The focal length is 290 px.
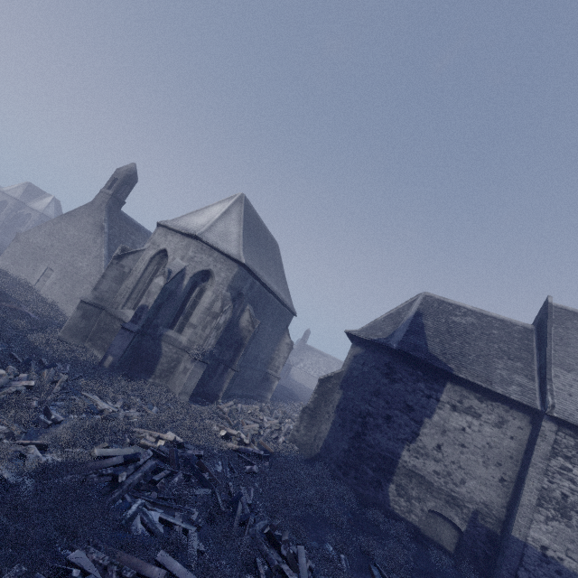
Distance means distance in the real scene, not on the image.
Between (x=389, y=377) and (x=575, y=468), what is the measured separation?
705cm

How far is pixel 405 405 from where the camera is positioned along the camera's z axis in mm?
13664

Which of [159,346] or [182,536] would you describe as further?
[159,346]

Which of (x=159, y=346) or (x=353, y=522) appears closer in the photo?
(x=353, y=522)

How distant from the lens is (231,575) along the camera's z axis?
5461mm

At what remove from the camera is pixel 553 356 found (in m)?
13.4

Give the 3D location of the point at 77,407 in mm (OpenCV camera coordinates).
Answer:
(-6280, 3522, 8570)

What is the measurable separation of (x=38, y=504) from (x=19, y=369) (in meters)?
5.84

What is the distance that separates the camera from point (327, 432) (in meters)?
15.6

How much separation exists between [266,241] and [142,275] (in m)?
9.29

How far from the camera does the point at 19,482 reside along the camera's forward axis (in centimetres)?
526

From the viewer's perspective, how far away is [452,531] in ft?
39.2

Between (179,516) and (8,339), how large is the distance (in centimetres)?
951

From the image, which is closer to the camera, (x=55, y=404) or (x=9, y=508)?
(x=9, y=508)

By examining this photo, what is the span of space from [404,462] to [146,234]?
28024mm

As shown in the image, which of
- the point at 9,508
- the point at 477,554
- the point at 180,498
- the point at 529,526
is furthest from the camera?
the point at 477,554

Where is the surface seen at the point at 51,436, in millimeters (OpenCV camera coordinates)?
(-5588, 3481, 6812)

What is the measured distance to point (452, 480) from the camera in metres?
12.2

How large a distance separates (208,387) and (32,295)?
553 inches

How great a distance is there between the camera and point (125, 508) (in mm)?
5977

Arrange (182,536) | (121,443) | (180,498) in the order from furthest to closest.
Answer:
(121,443) > (180,498) > (182,536)

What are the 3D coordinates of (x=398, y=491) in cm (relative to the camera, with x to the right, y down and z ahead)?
(478, 884, 1260)

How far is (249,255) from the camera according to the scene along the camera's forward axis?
1733 cm
